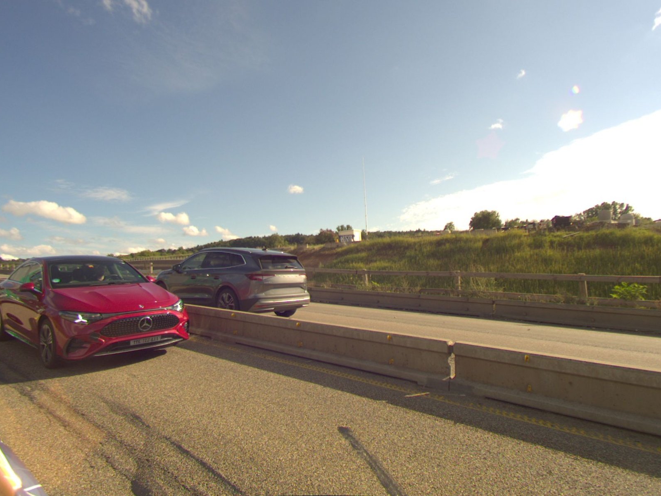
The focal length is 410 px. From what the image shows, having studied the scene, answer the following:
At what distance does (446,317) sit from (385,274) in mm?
4007

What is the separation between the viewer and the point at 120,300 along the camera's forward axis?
6.28 m

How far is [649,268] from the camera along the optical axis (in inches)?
1349

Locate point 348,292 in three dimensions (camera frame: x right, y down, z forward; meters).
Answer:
(0.34, 0.82, 7.81)

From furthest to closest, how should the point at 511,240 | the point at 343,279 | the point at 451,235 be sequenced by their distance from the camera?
the point at 451,235, the point at 511,240, the point at 343,279

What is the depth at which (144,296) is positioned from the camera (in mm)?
6782

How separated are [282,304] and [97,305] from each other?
2.97 m

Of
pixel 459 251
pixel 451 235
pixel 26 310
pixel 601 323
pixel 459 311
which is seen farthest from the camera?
pixel 451 235

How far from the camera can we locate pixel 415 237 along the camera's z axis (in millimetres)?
60197

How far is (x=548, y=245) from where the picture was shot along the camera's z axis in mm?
42607

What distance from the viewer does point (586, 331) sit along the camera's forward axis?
28.1ft

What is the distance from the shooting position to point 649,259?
3527 centimetres

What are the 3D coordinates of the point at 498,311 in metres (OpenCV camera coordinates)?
(4.51, 1.65, 11.13)

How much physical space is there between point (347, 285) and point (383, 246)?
177 feet

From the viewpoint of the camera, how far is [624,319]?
933 centimetres

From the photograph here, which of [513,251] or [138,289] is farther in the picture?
[513,251]

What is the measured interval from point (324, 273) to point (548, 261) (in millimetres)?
39186

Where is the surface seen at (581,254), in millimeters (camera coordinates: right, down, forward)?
(23649, 607, 39049)

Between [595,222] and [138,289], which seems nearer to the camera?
[138,289]

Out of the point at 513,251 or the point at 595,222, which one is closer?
the point at 513,251

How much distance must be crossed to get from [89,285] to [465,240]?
4923 centimetres

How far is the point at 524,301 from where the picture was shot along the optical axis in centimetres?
1067

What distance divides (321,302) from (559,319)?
645cm
